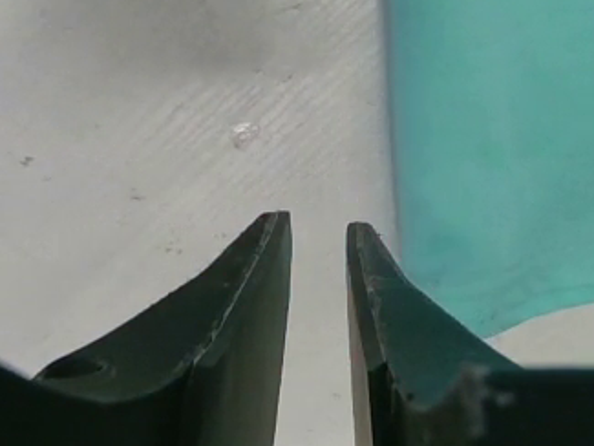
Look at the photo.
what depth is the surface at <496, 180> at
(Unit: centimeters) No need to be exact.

21cm

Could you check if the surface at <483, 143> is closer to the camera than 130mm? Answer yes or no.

No

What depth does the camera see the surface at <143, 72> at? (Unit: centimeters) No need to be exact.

18cm

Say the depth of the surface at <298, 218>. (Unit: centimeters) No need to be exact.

21cm

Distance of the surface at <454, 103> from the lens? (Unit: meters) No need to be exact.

0.20m

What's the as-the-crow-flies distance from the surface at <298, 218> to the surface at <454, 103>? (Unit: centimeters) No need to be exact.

6cm

